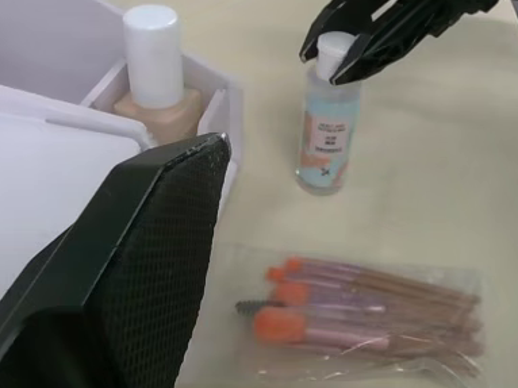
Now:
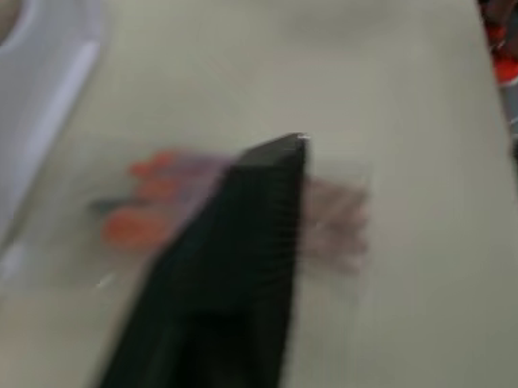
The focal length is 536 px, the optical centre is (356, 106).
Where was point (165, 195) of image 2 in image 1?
[301, 297]
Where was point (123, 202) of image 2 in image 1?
[267, 303]
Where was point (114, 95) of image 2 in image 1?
[250, 208]
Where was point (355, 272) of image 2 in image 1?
[475, 372]
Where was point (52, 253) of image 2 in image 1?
[211, 347]
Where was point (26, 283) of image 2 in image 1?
[193, 373]
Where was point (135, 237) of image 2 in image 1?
[280, 335]
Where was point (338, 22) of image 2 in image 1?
[434, 141]
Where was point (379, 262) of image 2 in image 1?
[496, 365]
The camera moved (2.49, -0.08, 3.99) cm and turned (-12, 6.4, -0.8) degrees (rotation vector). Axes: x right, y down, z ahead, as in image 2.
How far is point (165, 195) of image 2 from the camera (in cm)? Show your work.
Same point in image 1: (301, 297)
Lens distortion: small
Corrected for the turn = (301, 297) rotated by (12, -6.4, 0.8) degrees = (242, 179)
Parallax in x = 242 - 165 = 77 px
Pixels from centre = 242 - 356 = -114 px
Depth = (focal length × move right - pixels from centre × move ahead) / parallax = (536 × 2.49 - (-114) × 3.99) / 77 = (1334.64 - (-454.86)) / 77 = 1789.5 / 77 = 23.2 cm
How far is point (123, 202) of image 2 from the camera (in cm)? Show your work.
Same point in image 1: (267, 303)
Lens distortion: small
Corrected for the turn = (267, 303) rotated by (12, -6.4, 0.8) degrees = (208, 185)
Parallax in x = 208 - 123 = 85 px
Pixels from centre = 208 - 356 = -148 px
Depth = (focal length × move right - pixels from centre × move ahead) / parallax = (536 × 2.49 - (-148) × 3.99) / 85 = (1334.64 - (-590.52)) / 85 = 1925.16 / 85 = 22.6 cm
